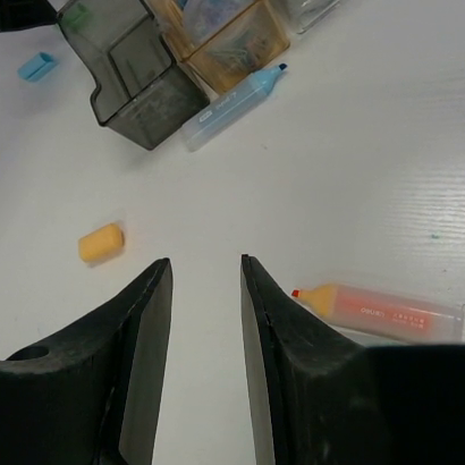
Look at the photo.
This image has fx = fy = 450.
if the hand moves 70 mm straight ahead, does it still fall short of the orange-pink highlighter No.
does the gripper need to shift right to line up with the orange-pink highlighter Yes.
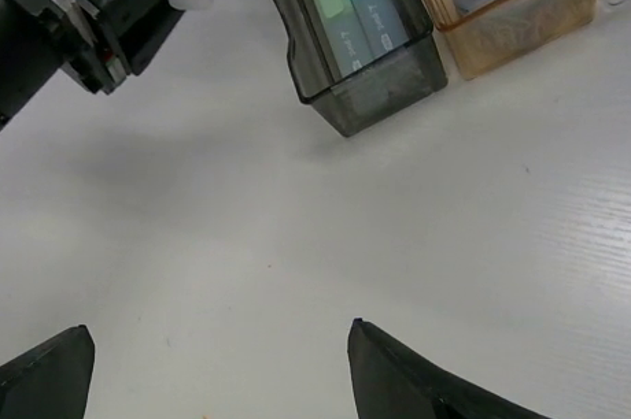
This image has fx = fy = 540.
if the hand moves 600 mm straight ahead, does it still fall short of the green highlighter No.
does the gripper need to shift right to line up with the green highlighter Yes.
